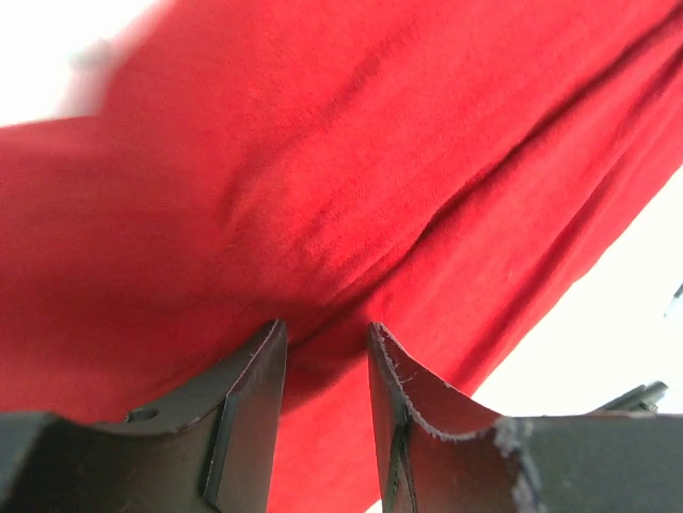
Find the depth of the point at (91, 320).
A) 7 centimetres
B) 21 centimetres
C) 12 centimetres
C) 12 centimetres
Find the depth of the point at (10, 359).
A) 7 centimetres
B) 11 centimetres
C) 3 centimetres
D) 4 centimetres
B) 11 centimetres
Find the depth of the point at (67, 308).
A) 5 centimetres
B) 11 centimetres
B) 11 centimetres
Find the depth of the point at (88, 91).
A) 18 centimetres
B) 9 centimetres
B) 9 centimetres
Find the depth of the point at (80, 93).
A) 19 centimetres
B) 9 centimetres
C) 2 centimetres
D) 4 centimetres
B) 9 centimetres
